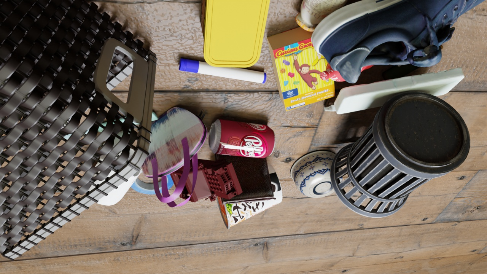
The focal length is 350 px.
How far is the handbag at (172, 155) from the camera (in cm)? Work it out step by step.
Edges: (184, 108), (162, 202)
Physical size ≈ 15.8 cm
Size in the image = √((184 − 162)² + (202 − 108)²) = 97 px
Depth = focal length × physical size / size in the image = 350 × 15.8 / 97 = 57.0 cm
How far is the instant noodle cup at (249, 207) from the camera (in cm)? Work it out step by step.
Edges: (219, 210), (279, 181)
Physical size ≈ 13.8 cm
Size in the image = √((279 − 219)² + (210 − 181)²) = 67 px
Depth = focal length × physical size / size in the image = 350 × 13.8 / 67 = 72.1 cm
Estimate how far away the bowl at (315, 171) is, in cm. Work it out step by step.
Edges: (313, 151), (313, 197)
Physical size ≈ 10.3 cm
Size in the image = 197 − 151 = 46 px
Depth = focal length × physical size / size in the image = 350 × 10.3 / 46 = 78.4 cm
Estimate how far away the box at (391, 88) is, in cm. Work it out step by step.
Edges: (324, 107), (458, 82)
Physical size ≈ 23.7 cm
Size in the image = √((458 − 324)² + (107 − 82)²) = 136 px
Depth = focal length × physical size / size in the image = 350 × 23.7 / 136 = 61.0 cm
